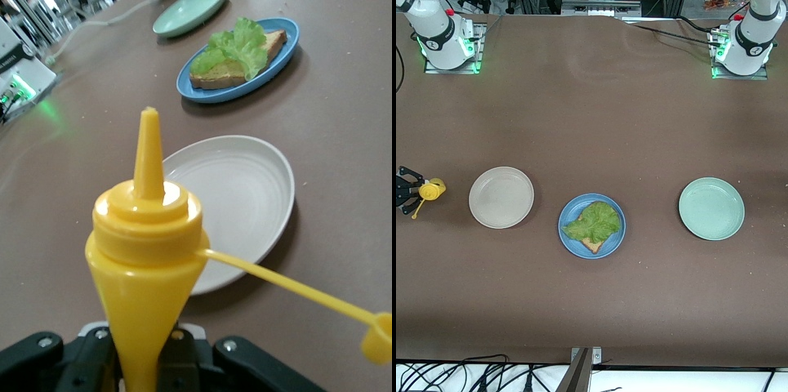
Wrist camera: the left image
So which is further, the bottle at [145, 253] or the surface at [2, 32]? The surface at [2, 32]
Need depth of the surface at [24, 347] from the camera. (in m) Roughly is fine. 0.10 m
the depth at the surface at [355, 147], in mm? 318 mm
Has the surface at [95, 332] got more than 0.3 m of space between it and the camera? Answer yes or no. No
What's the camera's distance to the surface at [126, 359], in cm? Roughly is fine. 11 cm
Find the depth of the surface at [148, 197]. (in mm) 104 mm
